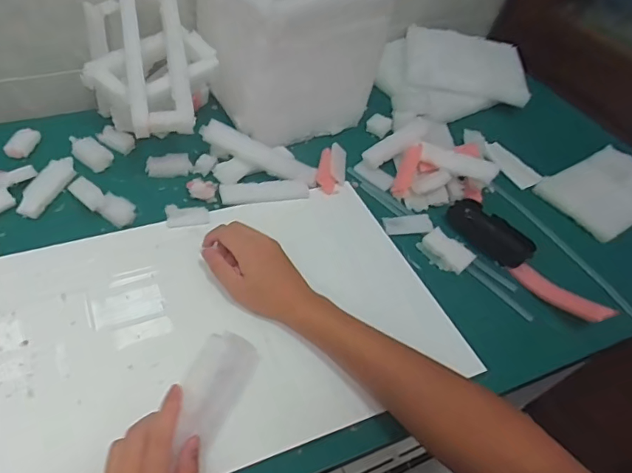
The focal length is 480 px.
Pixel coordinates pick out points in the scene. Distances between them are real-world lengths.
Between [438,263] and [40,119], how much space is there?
2.030ft

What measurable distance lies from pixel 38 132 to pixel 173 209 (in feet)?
0.837

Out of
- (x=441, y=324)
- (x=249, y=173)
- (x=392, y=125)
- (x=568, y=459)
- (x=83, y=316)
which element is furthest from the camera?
(x=392, y=125)

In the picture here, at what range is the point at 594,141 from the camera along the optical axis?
86.0 cm

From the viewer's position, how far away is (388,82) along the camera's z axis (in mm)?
898

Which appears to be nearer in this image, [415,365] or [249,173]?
[415,365]

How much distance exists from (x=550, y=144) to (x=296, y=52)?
482mm

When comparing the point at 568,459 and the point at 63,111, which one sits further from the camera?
the point at 63,111

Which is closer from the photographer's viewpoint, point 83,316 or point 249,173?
point 83,316

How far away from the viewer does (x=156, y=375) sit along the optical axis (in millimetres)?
465

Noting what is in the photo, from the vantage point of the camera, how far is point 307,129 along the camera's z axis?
74.4 centimetres

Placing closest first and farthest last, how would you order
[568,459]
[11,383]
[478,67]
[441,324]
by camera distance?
[568,459]
[11,383]
[441,324]
[478,67]

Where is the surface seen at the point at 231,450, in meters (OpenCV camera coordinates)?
(-0.078, 0.192, 0.438)

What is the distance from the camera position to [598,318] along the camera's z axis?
0.600 meters

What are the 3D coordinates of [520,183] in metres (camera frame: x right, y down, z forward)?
(0.306, -0.085, 0.784)

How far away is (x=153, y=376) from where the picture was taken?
18.27 inches

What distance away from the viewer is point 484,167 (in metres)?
0.679

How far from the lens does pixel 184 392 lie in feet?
1.284

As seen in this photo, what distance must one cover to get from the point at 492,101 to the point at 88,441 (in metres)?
0.842

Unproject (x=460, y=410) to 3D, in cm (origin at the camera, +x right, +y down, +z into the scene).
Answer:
(11.2, 13.8, 41.7)

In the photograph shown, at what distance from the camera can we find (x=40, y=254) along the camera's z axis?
1.706 ft

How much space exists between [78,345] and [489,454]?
1.239 ft

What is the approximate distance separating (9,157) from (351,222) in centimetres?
49.0
